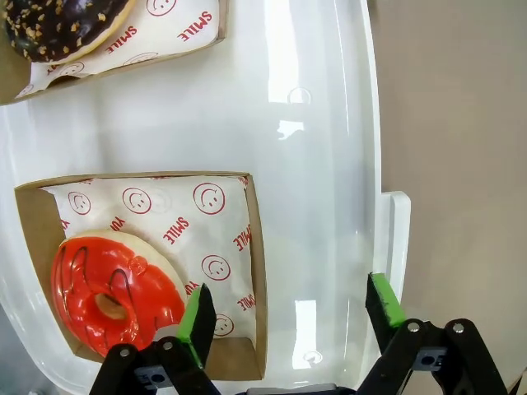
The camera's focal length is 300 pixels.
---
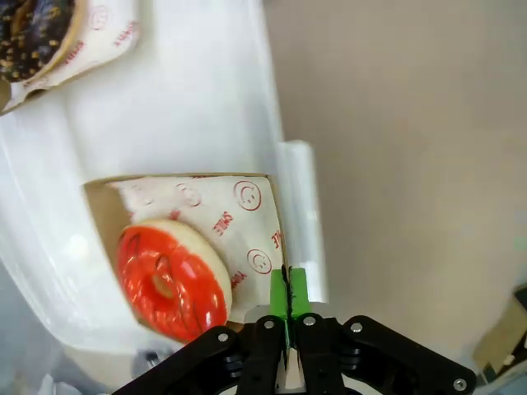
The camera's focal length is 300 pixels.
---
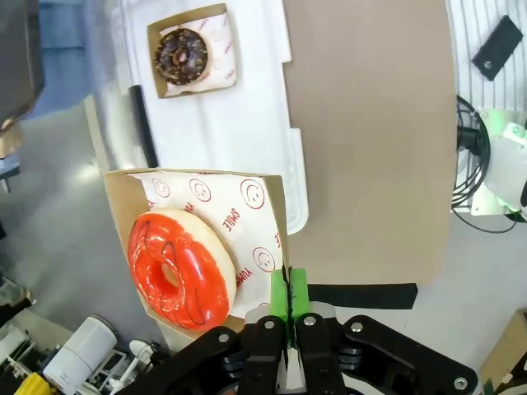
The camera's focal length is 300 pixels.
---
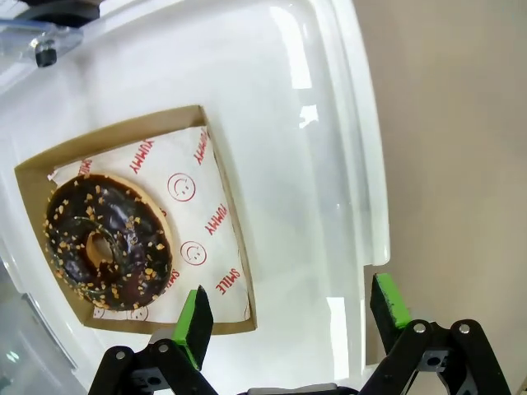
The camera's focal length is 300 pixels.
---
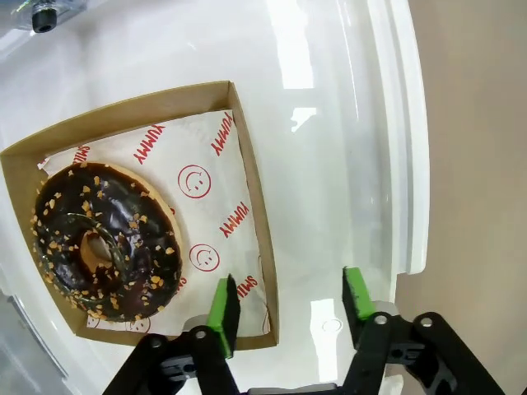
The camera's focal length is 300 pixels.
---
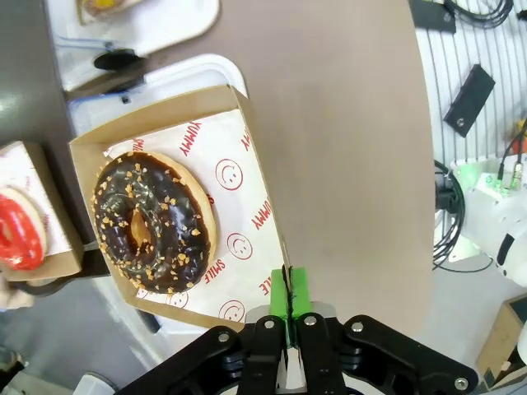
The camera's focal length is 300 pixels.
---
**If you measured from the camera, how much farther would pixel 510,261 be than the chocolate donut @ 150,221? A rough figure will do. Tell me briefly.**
Close to 9 inches.

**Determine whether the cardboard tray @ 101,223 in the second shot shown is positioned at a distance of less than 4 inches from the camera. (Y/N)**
N

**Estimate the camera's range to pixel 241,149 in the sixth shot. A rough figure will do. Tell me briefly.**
It's roughly 6 inches from the lens.

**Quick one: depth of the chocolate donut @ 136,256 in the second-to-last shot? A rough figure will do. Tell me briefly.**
I'd estimate 5 inches.

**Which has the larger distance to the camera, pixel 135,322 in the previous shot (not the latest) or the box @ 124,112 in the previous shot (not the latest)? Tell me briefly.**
Pixel 135,322 in the previous shot (not the latest) sits farther back.

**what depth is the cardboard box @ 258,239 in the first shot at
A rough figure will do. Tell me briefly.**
Estimated at 6 inches.

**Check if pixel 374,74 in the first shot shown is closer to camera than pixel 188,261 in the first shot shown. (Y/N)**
Y

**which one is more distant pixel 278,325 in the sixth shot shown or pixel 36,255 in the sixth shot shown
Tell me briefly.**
Pixel 36,255 in the sixth shot shown is farther.

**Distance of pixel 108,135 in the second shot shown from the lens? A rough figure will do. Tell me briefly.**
7 inches, roughly.

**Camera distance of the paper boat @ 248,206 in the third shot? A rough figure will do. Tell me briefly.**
The paper boat @ 248,206 in the third shot sits about 6 inches away.

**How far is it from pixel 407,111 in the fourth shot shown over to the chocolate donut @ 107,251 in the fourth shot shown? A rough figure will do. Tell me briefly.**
approx 8 inches

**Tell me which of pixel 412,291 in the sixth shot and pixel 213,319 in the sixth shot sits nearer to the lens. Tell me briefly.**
Closer: pixel 213,319 in the sixth shot

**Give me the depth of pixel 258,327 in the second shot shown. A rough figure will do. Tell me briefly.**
Approximately 4 inches.

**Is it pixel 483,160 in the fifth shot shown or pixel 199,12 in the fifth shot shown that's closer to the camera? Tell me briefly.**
That would be pixel 199,12 in the fifth shot shown.

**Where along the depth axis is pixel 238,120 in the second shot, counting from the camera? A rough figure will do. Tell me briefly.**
7 inches.

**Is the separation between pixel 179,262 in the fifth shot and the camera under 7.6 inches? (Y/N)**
Y

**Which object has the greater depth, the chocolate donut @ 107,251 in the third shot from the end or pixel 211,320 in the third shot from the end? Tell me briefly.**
The chocolate donut @ 107,251 in the third shot from the end.

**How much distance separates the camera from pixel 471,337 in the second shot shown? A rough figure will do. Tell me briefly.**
I'd say 12 inches.

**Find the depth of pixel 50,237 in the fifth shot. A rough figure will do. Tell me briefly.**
Maybe 5 inches.

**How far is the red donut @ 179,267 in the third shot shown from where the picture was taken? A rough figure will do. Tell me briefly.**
Roughly 7 inches from the viewpoint.

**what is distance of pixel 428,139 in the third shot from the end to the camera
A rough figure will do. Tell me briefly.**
I'd say 6 inches.

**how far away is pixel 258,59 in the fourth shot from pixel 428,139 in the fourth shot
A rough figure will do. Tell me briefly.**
About 4 inches apart.

